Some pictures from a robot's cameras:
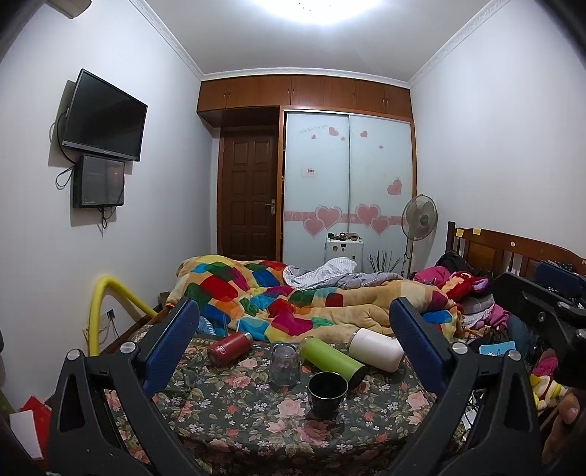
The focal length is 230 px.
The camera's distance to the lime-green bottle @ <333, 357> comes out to 44.9 centimetres.
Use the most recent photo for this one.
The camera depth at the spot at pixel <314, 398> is 31.4 centimetres.
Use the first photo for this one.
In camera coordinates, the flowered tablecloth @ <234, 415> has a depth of 33.3 centimetres.
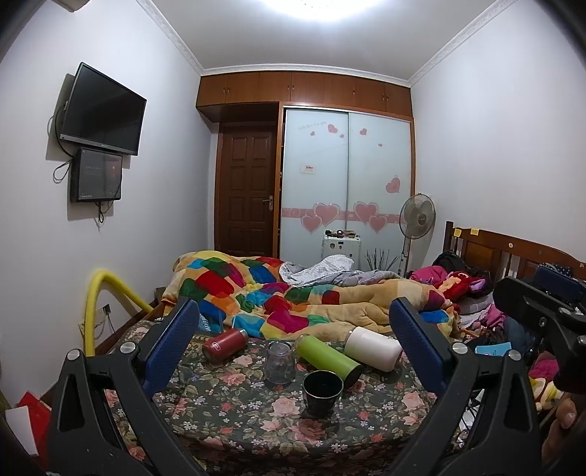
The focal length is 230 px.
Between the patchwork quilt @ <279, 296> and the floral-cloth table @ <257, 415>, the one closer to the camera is the floral-cloth table.
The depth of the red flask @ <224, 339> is 49.6 centimetres.
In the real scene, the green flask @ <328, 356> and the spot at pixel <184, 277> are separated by 78.5 centimetres, point to point.
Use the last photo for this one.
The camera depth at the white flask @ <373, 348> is 45.1 centimetres.
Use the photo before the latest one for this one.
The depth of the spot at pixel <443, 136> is 158.4 centimetres.
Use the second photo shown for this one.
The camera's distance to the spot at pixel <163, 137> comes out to 163.8 centimetres.
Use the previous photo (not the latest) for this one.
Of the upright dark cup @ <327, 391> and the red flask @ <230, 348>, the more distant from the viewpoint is the red flask.
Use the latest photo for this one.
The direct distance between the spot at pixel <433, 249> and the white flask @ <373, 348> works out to 182.2 centimetres.
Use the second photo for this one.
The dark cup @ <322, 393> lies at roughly 35.8 centimetres from the camera.
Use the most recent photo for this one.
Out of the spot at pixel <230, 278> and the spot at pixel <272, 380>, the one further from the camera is the spot at pixel <230, 278>.
